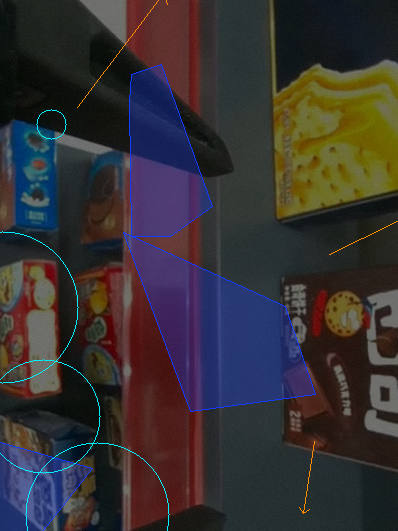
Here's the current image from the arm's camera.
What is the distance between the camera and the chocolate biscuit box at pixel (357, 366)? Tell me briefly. Roughly 18 cm from the viewpoint.
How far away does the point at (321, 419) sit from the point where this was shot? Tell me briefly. About 20 cm from the camera.
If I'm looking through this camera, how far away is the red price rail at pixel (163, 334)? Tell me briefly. Around 19 cm.
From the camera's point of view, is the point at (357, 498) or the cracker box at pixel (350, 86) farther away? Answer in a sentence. My answer is the point at (357, 498).
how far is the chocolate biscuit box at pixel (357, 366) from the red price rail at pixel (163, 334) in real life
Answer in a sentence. It's about 9 cm.
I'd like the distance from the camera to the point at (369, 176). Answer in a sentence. The camera is 20 cm from the point at (369, 176).
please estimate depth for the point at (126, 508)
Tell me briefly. Close to 19 cm.
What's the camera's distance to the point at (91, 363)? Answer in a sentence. The depth is 50 cm.
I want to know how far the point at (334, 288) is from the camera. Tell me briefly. Looks like 19 cm.
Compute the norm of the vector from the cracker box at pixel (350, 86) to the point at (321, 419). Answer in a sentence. That's roughly 15 cm.
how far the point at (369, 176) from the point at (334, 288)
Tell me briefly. Around 5 cm.
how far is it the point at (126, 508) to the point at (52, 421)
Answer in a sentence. I get 25 cm.
